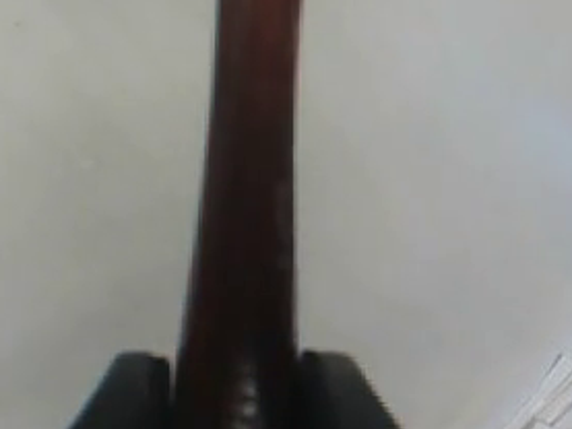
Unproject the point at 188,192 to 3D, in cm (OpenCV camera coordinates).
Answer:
(-2.7, -0.6, 28.6)

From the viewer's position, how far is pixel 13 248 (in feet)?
0.837

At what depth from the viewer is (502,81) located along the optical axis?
1.173ft

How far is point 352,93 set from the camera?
1.004 feet

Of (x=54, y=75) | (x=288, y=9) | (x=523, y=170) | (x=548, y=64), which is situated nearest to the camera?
(x=288, y=9)

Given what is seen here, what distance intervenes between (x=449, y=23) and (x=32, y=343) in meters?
0.158

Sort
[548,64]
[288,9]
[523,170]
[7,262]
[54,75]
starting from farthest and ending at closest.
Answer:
[523,170], [548,64], [7,262], [54,75], [288,9]

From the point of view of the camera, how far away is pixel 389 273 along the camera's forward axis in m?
0.386

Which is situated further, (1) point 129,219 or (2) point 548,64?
(2) point 548,64

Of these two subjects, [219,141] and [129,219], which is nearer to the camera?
[219,141]

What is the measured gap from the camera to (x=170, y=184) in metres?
0.279

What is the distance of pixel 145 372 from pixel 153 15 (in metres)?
0.145

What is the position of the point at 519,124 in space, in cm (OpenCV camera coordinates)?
(8.7, -3.4, 38.2)

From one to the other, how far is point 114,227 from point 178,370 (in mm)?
168

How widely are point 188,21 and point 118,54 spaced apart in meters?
0.020

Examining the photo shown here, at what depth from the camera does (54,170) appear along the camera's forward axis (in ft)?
0.813

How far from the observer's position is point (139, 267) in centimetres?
29.1

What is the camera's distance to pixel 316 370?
0.112m

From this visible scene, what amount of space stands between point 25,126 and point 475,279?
0.821 ft

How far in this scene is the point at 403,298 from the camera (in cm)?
40.4

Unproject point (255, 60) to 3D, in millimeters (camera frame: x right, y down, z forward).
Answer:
(-3, -15, 101)

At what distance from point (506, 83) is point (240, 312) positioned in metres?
0.272
